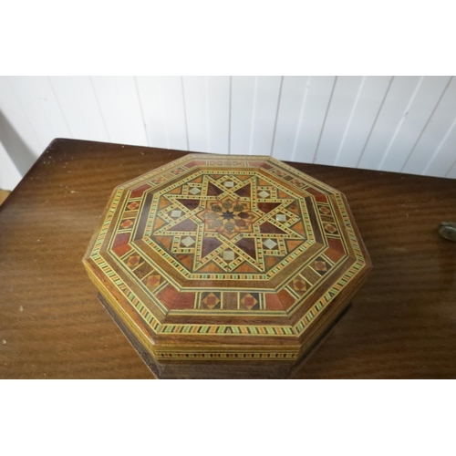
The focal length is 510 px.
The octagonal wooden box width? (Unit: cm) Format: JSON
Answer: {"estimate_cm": 25.0}
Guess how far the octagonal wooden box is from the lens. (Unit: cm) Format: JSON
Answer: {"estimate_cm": 45.1}
